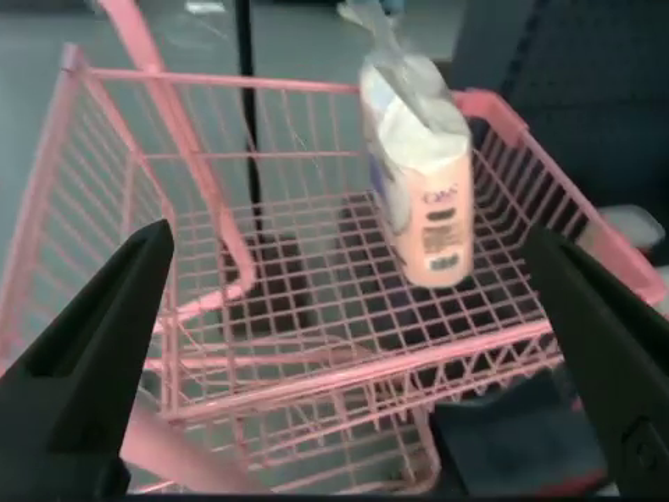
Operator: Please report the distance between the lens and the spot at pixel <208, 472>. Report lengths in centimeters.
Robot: about 25.5 centimeters
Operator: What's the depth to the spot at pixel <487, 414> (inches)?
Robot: about 37.0 inches
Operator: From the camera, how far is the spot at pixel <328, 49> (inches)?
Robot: about 82.4 inches
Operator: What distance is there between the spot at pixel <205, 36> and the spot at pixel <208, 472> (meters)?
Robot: about 2.158 meters
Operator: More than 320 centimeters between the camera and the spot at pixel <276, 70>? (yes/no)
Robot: no
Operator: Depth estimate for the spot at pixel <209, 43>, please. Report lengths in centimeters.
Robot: about 200.6 centimeters
